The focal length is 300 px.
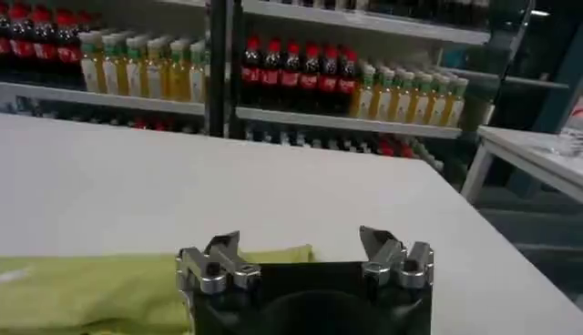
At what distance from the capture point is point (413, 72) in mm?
1164

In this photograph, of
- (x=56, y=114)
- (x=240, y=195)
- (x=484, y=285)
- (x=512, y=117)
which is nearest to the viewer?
(x=484, y=285)

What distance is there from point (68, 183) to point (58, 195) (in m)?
0.03

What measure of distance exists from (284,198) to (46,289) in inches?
11.18

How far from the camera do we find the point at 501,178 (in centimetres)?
234.1

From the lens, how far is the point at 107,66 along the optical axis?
3.422ft

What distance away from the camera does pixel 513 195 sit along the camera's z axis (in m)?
2.38

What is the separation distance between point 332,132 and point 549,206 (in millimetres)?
2022

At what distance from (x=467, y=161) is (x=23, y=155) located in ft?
4.36

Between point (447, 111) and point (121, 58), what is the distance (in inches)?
48.70

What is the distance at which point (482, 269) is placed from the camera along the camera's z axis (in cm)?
36.2

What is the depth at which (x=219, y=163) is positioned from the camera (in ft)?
1.75

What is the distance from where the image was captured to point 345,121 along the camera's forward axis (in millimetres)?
1148

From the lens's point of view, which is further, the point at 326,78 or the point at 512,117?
the point at 512,117

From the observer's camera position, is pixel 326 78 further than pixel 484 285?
Yes

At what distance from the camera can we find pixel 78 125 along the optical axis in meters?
0.60

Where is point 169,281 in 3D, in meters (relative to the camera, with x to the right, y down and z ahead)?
(-0.118, 0.102, 0.282)

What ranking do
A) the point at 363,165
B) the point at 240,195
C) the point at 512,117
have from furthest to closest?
the point at 512,117, the point at 363,165, the point at 240,195

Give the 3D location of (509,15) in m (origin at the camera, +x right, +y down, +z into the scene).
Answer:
(0.735, -0.539, 1.023)

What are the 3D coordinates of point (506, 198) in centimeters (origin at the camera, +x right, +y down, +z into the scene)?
(161.6, 19.6, 229.2)

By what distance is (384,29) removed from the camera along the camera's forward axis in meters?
1.05

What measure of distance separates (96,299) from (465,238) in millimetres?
440
